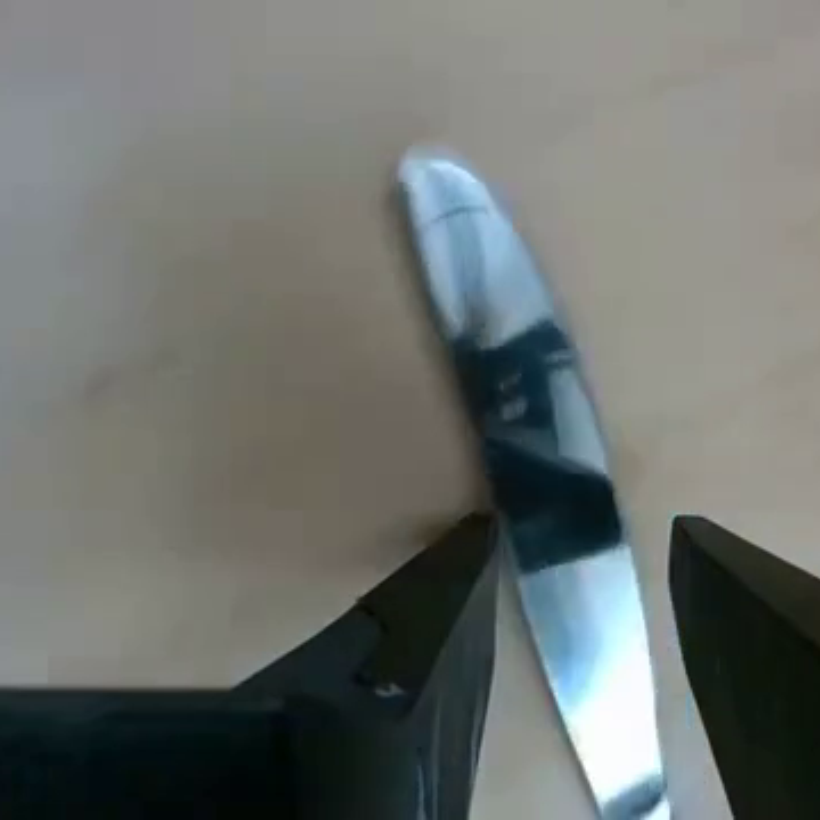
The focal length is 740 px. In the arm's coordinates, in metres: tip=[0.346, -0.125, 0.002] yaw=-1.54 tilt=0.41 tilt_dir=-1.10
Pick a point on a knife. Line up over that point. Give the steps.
Knife: at (552, 493)
Going straight down, the gripper lands at: (548, 537)
Offset right in the picture ≈ 0.000 m
Offset up in the picture ≈ 0.007 m
Picture right, in the arm's axes = (cos(yaw), sin(yaw)) = (cos(-1.54), sin(-1.54)) = (0.031, -1.000)
Picture up, in the arm's axes = (-sin(yaw), cos(yaw)) = (1.000, 0.031)
Move = offset right × picture right + offset up × picture up = 0.000 × (0.031, -1.000) + 0.007 × (1.000, 0.031) = (0.007, 0.000) m
Target = tip + move = (0.346, -0.125) + (0.007, 0.000) = (0.353, -0.125) m
Length of the move = √(0.007² + 0.000²) = 0.007 m
Lined up to begin with (within 0.02 m)? 0.007 < 0.02, so yes
